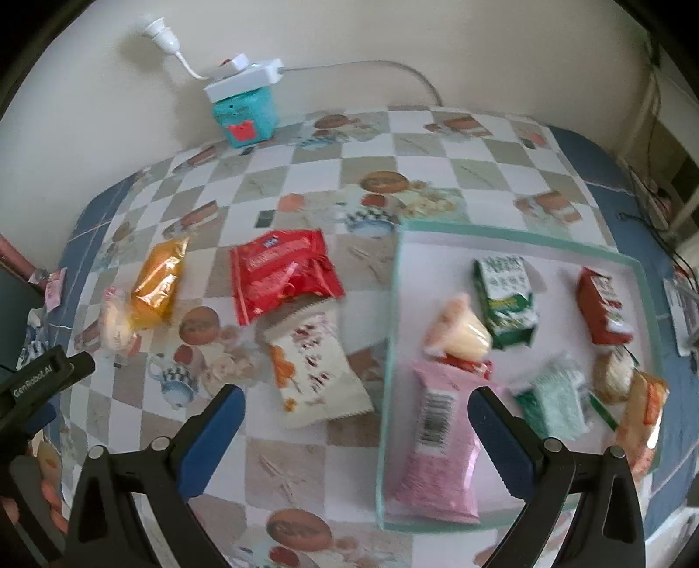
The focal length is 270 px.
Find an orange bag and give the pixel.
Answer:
(642, 420)

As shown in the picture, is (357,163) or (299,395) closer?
(299,395)

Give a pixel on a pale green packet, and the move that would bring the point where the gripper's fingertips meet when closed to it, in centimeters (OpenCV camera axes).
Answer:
(557, 400), offset (14.0, 2.8, 1.0)

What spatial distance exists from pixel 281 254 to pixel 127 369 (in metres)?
0.228

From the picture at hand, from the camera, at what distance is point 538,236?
0.194 m

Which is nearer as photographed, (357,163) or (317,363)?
(317,363)

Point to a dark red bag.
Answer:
[603,306]

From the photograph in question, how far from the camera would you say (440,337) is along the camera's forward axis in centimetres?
16.9

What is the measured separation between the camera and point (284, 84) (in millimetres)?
304

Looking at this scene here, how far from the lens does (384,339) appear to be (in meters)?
0.204

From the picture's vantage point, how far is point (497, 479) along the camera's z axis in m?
0.148

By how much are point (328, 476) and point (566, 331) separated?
0.231 metres

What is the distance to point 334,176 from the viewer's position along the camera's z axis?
0.281m

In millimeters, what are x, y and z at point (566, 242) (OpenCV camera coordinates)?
(199, -62, 189)

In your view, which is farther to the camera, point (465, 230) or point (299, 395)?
point (465, 230)

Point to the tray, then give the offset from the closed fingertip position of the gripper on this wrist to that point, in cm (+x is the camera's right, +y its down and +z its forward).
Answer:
(393,328), offset (2.5, -2.3, 4.9)

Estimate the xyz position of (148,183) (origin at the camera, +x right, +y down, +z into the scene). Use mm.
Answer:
(-391, -237, 357)

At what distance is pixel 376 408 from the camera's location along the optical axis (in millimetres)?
184

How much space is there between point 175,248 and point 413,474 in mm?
283

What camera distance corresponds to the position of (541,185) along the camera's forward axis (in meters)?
0.252

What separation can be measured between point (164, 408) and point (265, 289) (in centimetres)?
15.8

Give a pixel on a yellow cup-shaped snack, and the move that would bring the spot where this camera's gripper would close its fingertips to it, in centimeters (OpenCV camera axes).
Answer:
(461, 337), offset (6.7, -1.8, 3.2)
